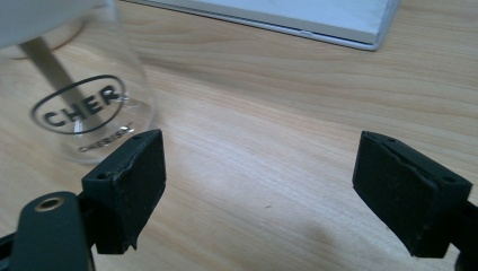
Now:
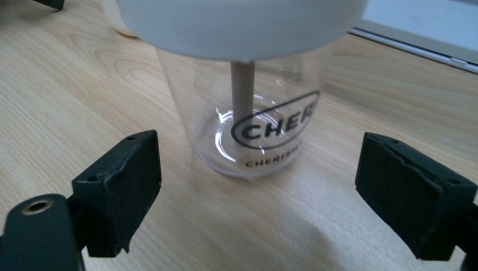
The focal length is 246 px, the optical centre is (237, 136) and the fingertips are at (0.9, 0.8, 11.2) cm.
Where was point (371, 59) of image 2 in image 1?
[236, 41]
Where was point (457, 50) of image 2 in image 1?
[305, 23]
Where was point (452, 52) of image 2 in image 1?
[301, 26]
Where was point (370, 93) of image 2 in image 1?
[229, 71]
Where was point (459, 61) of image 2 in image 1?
[306, 32]
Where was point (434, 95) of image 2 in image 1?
[284, 64]
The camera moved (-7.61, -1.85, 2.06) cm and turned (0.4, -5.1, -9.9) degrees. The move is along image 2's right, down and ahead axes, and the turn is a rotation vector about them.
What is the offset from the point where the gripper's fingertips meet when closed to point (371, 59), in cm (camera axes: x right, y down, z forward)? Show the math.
Same point in image 1: (236, 41)
Lens distortion: small
With the camera's turn undone = (236, 41) rotated by (-0.4, 5.1, 9.9) degrees = (274, 45)
Parallax in x = 274 - 371 = -97 px
Pixels from centre = 274 - 237 = 37 px
Depth = (focal length * move right - pixels from centre * move ahead) / parallax = (246 * (-7.61) - 37 * 2.06) / (-97) = (-1872.06 - 76.22) / (-97) = -1948.28 / (-97) = 20.1 cm
Right of the camera = (x - centre x) * depth / focal length = (371 - 237) * 20.1 / 246 = 10.9 cm
Down from the camera = (y - centre y) * depth / focal length = (59 - 136) * 20.1 / 246 = -6.3 cm
Offset = (right, down, depth) - fingertips = (10.9, -6.3, 20.1) - (0.9, 0.8, 11.2) = (10.0, -7.1, 8.9) cm
Would the fingertips close on that exact spot? no
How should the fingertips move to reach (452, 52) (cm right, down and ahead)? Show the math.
Same point in image 1: (301, 26)
Lens distortion: small
With the camera's turn undone = (301, 26) rotated by (-0.4, 5.1, 9.9) degrees = (343, 40)
Parallax in x = 343 - 452 = -109 px
Pixels from centre = 343 - 237 = 106 px
Depth = (focal length * move right - pixels from centre * move ahead) / parallax = (246 * (-7.61) - 106 * 2.06) / (-109) = (-1872.06 - 218.36) / (-109) = -2090.42 / (-109) = 19.2 cm
Right of the camera ~ 17.0 cm
Down from the camera ~ -6.6 cm
Offset = (right, down, depth) - fingertips = (17.0, -6.6, 19.2) - (0.9, 0.8, 11.2) = (16.1, -7.4, 8.0) cm
Would the fingertips close on that exact spot? no
